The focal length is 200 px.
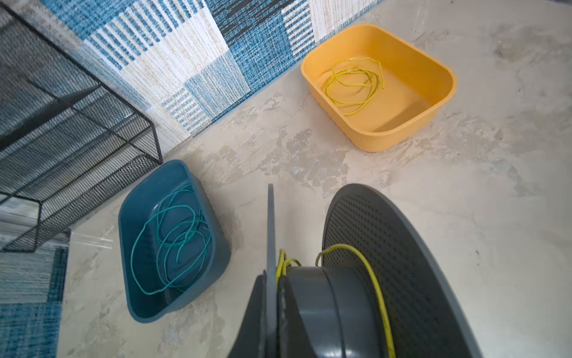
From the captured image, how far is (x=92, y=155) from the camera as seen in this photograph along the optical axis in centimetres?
45.6

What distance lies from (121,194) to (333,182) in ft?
1.74

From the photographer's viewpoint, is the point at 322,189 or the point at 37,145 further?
the point at 37,145

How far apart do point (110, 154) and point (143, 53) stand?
22.9 centimetres

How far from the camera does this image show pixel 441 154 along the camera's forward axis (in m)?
0.31

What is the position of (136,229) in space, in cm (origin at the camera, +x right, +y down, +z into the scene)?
(-27.7, 10.6, 40.2)

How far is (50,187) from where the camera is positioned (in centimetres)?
45.8

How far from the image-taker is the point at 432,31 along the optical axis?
0.41 metres

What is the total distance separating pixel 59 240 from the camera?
0.54 m

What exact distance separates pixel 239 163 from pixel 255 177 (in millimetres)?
56

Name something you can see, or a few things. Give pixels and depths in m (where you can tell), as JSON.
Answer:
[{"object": "blue bin", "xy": [221, 260], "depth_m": 0.311}, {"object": "grey spool", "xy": [411, 248], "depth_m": 0.087}, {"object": "teal cable", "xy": [173, 245]}, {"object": "wound cable", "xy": [376, 285]}, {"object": "yellow cable", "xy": [352, 85]}, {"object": "yellow bin", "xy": [386, 141], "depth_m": 0.302}]

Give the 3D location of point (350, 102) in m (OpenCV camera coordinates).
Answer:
(0.153, -0.133, 0.402)

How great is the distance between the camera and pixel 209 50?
44.0 centimetres

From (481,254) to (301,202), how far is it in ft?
0.78

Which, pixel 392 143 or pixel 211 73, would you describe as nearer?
pixel 392 143

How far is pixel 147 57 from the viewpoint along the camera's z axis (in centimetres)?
39.9

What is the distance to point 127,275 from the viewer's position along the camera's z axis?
32.6cm

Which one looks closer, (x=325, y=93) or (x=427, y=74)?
(x=427, y=74)
